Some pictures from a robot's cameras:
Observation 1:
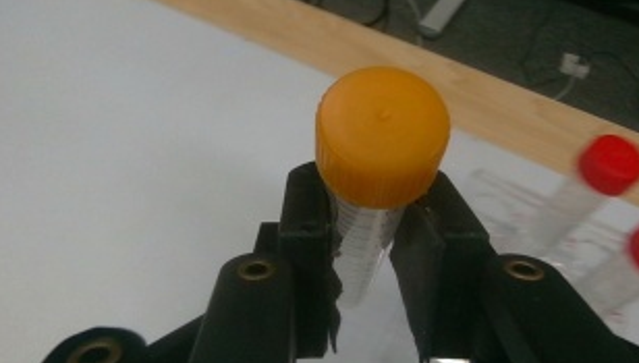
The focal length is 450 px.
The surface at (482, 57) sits 1.331 metres from the camera.
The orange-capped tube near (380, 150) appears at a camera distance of 0.054 metres.
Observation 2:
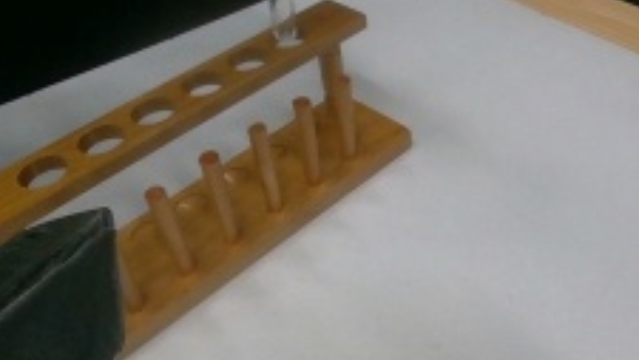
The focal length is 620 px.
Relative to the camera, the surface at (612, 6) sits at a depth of 0.542 metres.
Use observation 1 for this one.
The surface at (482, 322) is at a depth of 0.075 metres.
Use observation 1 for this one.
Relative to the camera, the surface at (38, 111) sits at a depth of 0.320 metres.
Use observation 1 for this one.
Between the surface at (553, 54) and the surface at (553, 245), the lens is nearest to the surface at (553, 245).
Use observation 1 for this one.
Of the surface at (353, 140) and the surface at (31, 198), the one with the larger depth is the surface at (31, 198).
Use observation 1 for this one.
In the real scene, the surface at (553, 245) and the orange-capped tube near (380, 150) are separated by 0.176 metres, point to point.
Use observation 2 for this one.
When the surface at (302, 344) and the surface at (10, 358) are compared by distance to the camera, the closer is the surface at (10, 358).
